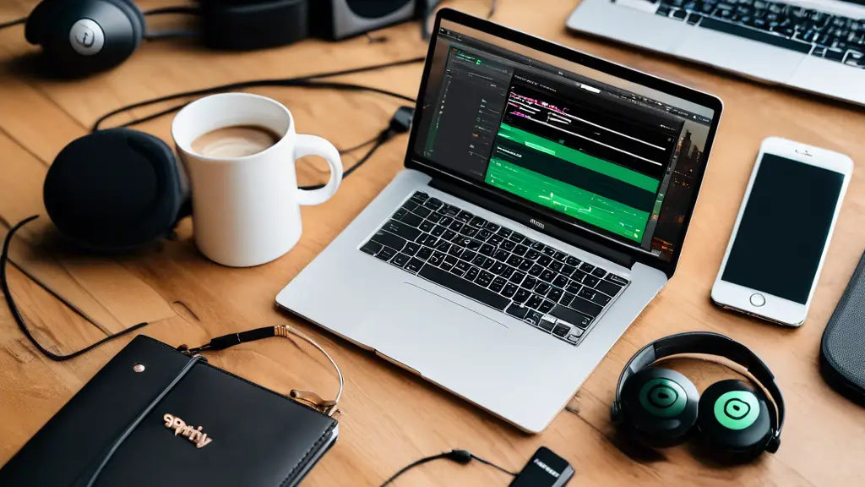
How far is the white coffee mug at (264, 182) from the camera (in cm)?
84.3
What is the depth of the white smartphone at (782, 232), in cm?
89.9
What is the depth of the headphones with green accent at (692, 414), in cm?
71.5
